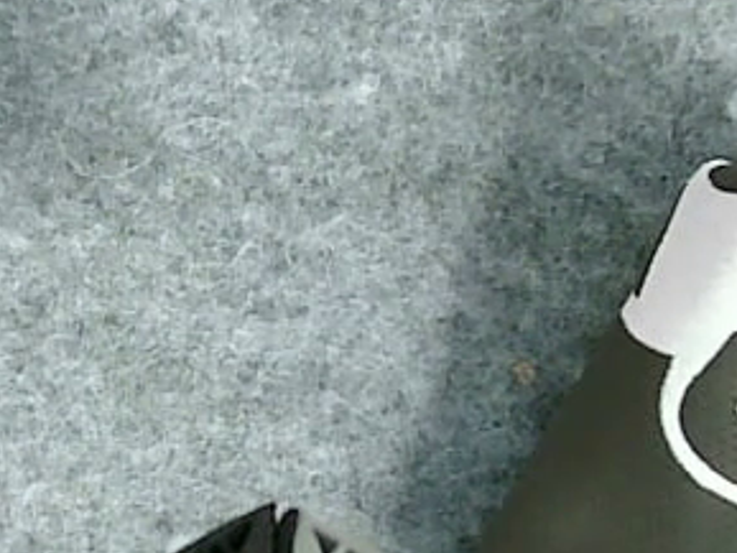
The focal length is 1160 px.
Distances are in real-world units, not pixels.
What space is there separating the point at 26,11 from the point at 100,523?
80mm

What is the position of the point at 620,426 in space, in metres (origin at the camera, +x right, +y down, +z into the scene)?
(0.033, 0.020, 0.154)

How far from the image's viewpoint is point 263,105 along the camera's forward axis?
17.3 cm

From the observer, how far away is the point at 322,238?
17.7 centimetres

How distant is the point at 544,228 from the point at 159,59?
0.06 metres

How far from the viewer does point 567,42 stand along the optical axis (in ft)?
0.57

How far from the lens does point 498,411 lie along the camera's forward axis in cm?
18.3

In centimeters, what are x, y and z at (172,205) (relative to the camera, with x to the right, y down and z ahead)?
(-3.0, -1.1, 17.5)

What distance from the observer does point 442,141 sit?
0.17 m

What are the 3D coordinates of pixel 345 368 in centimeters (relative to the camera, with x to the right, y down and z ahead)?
(-0.4, 1.4, 18.1)

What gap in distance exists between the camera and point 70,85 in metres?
0.17

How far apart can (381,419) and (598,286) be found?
39mm

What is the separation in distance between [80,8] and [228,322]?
0.167 ft

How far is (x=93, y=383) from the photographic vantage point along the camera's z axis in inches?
7.08

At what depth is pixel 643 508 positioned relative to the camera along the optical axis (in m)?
0.15

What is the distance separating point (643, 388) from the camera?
0.15m

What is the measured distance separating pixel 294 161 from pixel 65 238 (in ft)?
0.12

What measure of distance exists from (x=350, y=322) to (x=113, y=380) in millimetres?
38
